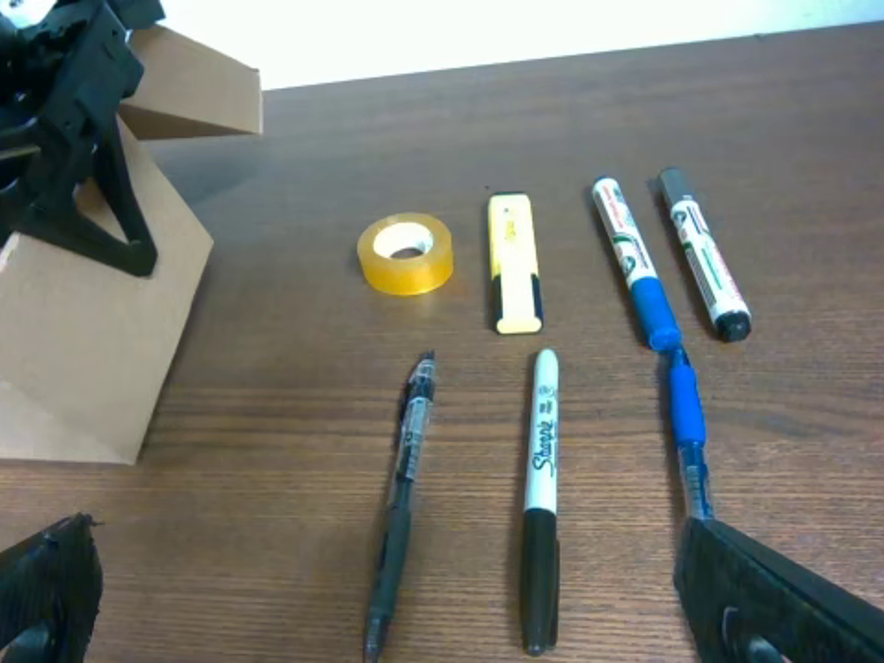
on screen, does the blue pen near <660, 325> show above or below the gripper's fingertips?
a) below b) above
b
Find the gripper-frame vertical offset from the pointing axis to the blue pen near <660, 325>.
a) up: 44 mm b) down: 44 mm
b
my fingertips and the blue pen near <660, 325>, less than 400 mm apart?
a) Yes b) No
a
